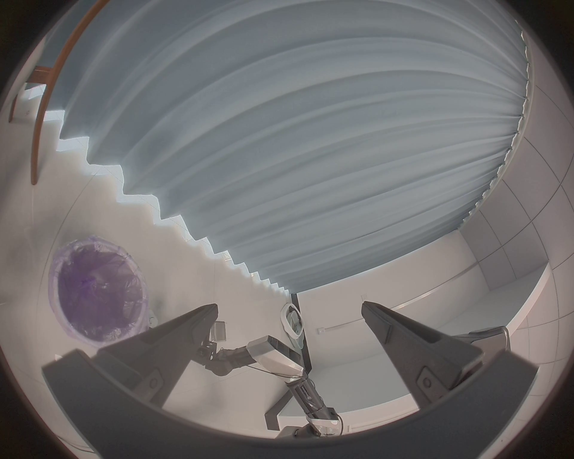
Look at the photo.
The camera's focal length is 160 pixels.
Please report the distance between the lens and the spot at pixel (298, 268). 1316 millimeters
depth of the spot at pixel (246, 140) 493 millimeters
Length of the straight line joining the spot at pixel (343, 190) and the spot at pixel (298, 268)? 831 millimeters
